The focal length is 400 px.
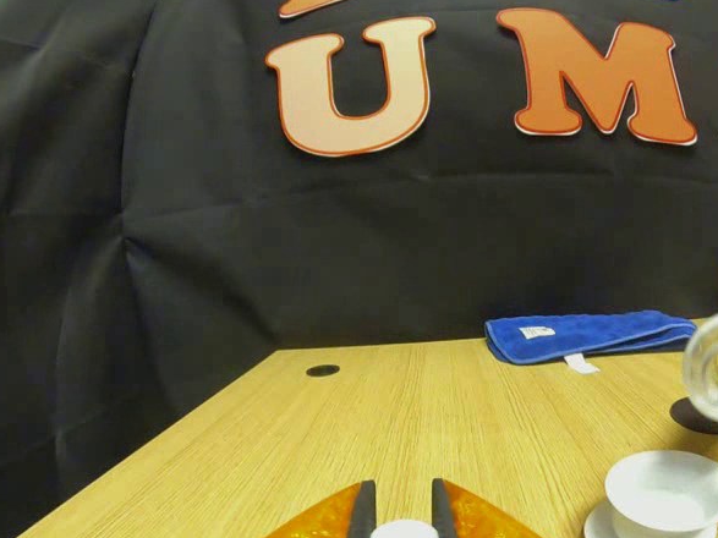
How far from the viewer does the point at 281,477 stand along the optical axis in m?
0.300

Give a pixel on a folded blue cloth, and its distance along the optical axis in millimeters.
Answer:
(587, 334), 545 millimeters

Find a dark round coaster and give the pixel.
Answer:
(697, 420)

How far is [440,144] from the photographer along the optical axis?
0.639m

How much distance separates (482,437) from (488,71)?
0.661 m

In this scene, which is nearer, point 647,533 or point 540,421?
point 647,533

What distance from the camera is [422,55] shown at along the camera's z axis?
60.9 cm

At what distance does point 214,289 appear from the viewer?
730mm

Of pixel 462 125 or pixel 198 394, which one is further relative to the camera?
pixel 198 394

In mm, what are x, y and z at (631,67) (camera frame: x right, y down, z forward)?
(497, -475, 523)

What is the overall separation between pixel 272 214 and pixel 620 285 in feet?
2.196

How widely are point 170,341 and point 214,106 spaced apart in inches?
21.12

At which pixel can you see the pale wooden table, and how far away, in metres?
[399,424], 0.398 metres

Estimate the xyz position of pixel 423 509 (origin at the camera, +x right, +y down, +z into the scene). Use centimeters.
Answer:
(4.5, 20.4, 23.9)

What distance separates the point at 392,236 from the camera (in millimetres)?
685

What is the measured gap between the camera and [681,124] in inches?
20.15

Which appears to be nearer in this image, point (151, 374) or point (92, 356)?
point (92, 356)

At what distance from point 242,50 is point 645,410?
95.0cm

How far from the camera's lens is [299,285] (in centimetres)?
72.5

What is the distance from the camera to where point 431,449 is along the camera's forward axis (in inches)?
13.21
